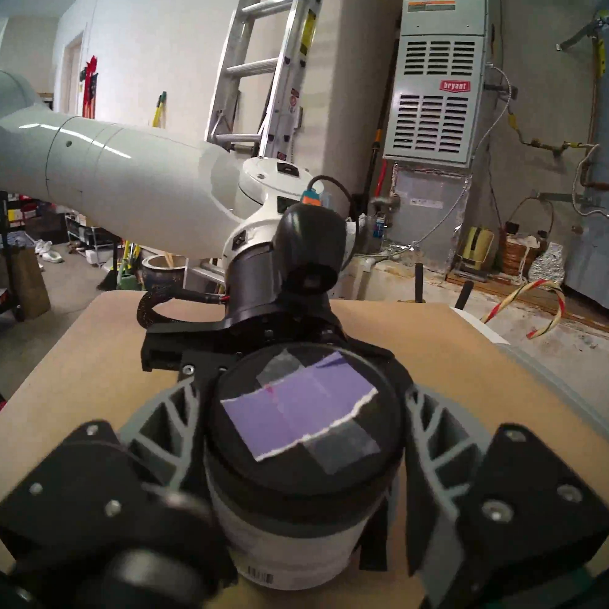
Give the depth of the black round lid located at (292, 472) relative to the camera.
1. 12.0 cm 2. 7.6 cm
2
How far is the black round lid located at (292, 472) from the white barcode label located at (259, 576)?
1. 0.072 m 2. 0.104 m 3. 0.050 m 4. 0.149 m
1
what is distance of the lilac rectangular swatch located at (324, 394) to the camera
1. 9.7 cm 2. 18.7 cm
1
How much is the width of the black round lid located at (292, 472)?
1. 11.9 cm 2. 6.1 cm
2
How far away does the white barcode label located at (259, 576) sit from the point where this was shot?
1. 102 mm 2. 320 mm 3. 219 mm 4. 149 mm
1
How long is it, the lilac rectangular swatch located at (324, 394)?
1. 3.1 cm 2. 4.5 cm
2
